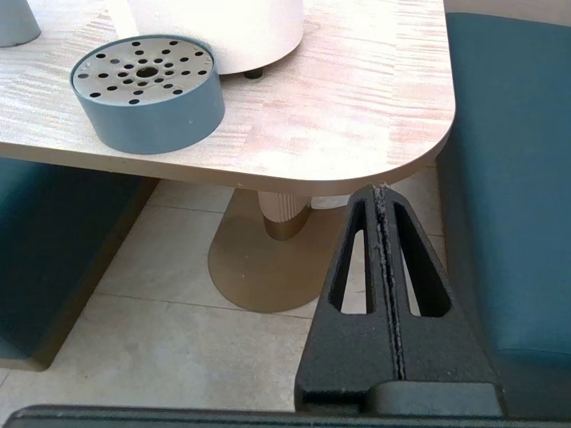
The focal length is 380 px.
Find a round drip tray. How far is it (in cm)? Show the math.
Location: (148, 93)
Endpoints: (83, 107), (219, 81)
Apparent size = √((219 − 83)² + (107 − 81)²) = 138 px
Real size ≈ 11.2 cm
Depth = focal length × real size / apparent size = 380 × 11.2 / 138 = 30.8 cm
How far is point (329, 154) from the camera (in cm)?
34.7
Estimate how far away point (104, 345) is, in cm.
95.0
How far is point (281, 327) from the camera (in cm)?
100.7
